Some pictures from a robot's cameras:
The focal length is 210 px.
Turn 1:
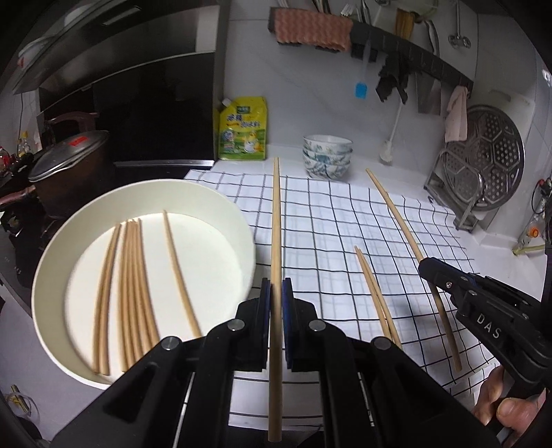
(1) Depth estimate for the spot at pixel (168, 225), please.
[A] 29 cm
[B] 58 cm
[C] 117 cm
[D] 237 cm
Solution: [A] 29 cm
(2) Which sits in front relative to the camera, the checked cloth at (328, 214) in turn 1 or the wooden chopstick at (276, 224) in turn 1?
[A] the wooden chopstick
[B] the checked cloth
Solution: [A] the wooden chopstick
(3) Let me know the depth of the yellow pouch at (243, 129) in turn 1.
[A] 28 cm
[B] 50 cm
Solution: [B] 50 cm
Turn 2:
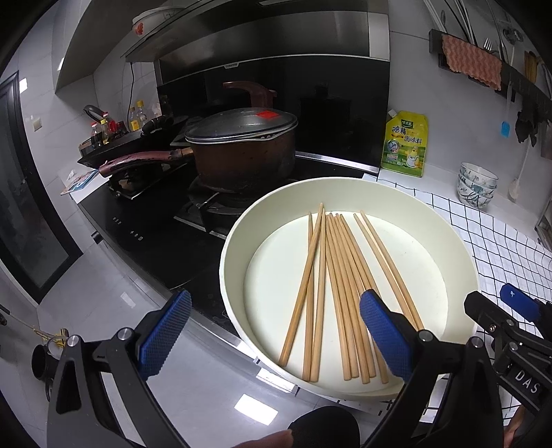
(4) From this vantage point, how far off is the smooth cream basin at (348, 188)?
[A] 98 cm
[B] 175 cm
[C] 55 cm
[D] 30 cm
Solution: [D] 30 cm
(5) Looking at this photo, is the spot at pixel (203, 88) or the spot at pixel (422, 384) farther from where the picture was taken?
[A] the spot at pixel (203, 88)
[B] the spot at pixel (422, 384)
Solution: [A] the spot at pixel (203, 88)
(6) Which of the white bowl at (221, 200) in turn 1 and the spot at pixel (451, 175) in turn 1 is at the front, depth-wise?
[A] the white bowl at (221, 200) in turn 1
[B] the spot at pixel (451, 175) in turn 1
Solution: [A] the white bowl at (221, 200) in turn 1
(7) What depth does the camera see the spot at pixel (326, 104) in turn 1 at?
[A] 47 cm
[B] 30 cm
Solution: [A] 47 cm
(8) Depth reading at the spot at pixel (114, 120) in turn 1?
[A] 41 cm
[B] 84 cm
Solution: [A] 41 cm
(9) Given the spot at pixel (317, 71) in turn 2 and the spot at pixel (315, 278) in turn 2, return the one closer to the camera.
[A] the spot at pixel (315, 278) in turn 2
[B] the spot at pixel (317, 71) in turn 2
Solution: [A] the spot at pixel (315, 278) in turn 2
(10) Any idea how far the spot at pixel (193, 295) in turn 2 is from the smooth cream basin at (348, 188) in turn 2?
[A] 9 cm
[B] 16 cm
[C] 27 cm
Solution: [C] 27 cm
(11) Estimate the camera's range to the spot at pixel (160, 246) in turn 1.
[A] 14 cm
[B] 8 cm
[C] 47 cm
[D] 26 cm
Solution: [D] 26 cm
